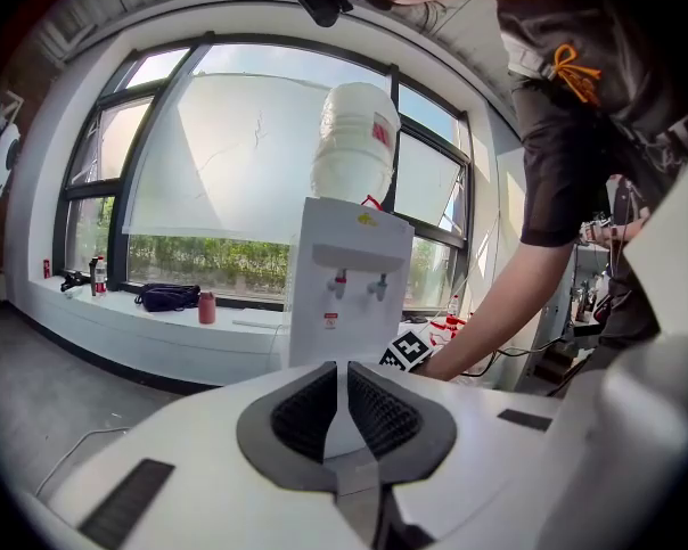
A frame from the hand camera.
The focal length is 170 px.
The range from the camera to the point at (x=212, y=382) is 57.6 cm.
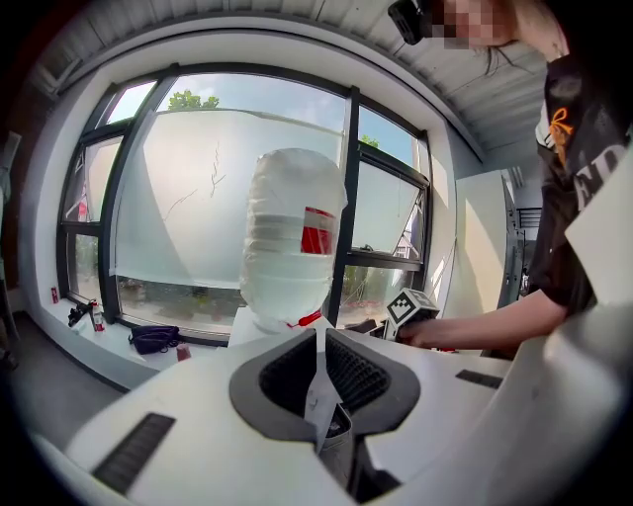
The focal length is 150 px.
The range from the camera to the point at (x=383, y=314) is 131.8 cm.
